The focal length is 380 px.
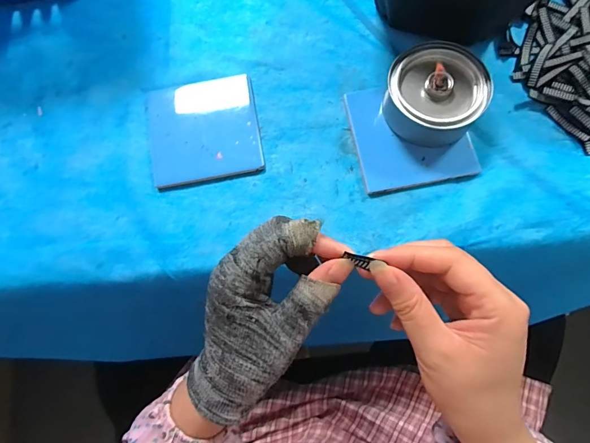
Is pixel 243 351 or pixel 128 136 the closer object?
pixel 243 351

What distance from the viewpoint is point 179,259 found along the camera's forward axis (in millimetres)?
338

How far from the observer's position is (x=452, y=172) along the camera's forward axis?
334mm

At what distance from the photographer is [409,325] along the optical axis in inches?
8.41

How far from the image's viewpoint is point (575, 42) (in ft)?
1.211

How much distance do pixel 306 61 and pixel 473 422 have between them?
335mm

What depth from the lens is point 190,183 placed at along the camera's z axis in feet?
1.163

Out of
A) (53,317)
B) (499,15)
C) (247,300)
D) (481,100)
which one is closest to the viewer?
(247,300)

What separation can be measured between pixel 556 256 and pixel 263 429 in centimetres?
40.0

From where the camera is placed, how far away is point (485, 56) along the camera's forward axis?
1.232 feet

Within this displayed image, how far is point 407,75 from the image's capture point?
331 millimetres

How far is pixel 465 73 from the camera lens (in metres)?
0.324

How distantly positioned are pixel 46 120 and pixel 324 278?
35.9 centimetres

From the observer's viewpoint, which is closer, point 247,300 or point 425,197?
point 247,300

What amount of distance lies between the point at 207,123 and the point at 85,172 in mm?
132

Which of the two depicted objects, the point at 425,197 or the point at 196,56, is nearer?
the point at 425,197

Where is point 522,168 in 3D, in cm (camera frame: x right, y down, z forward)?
(20.0, -4.7, 33.1)

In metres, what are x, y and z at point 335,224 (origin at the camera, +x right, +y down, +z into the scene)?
(0.035, 0.003, 0.329)

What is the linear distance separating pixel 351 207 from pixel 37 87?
0.372 m

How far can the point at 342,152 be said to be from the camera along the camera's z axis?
349 mm

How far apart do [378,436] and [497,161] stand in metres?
0.355

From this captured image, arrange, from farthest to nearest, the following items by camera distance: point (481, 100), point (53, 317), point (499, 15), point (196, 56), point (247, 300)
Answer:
1. point (53, 317)
2. point (196, 56)
3. point (499, 15)
4. point (481, 100)
5. point (247, 300)

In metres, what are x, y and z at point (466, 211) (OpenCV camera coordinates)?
(0.149, -0.009, 0.327)
